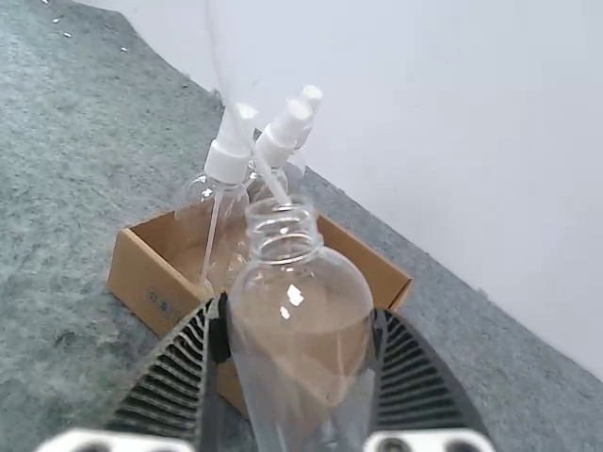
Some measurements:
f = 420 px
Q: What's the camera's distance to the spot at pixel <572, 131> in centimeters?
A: approximately 38.0 centimetres
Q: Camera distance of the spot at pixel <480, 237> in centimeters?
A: approximately 44.9 centimetres
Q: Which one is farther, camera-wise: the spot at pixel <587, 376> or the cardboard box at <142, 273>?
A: the spot at pixel <587, 376>
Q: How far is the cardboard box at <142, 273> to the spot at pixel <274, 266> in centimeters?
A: approximately 16.1 centimetres
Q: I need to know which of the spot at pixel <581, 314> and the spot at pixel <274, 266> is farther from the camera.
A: the spot at pixel <581, 314>
